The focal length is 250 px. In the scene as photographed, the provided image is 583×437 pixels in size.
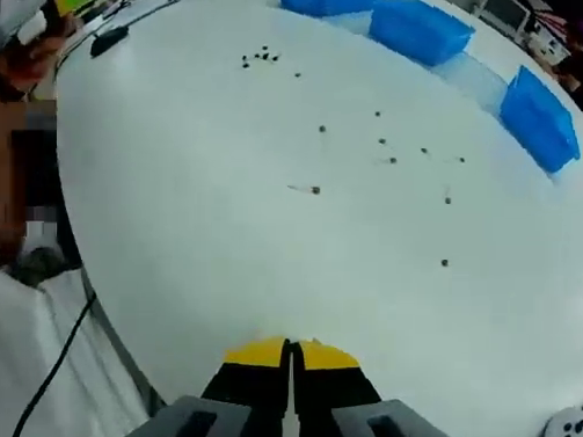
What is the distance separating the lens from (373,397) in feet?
0.196

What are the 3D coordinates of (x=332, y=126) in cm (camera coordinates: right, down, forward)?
(3.2, -7.3, 18.4)

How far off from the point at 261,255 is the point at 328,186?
0.064 m

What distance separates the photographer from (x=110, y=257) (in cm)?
14.4

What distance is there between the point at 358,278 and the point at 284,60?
0.228 meters

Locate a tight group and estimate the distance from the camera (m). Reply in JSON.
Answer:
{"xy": [259, 58], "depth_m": 0.229}

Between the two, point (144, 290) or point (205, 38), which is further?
point (205, 38)

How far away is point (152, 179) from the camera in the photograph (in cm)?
16.9

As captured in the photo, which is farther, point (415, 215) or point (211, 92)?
point (211, 92)

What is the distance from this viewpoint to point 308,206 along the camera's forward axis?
15.7 centimetres

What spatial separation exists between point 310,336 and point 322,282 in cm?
3.3

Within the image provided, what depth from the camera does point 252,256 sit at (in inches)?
5.70

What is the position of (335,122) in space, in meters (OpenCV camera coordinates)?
(0.036, -0.078, 0.186)

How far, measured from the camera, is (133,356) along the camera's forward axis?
11.7cm

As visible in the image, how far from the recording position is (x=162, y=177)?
16.9 cm

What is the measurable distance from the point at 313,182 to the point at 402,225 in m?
0.067

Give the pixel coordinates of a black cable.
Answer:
[45,386]

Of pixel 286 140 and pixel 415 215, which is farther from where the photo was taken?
pixel 286 140

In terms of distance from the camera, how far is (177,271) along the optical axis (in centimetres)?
14.1
